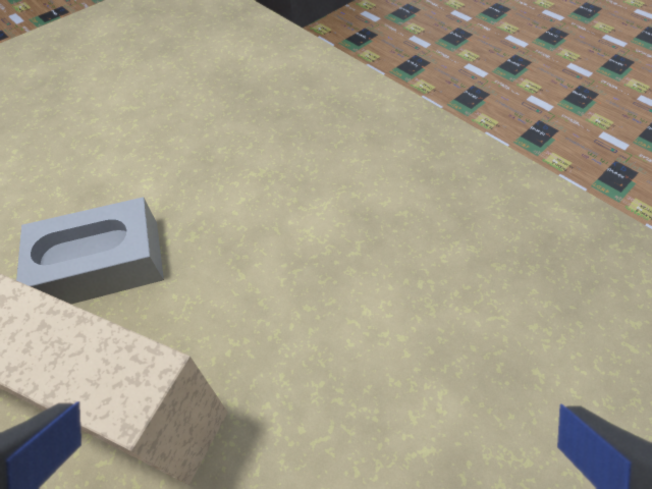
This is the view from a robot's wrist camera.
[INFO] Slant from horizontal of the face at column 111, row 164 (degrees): 0
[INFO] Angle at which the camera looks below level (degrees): 55
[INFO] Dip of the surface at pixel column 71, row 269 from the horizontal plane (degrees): 1
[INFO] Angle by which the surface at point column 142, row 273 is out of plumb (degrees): 0
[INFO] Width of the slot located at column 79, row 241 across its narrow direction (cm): 3.1
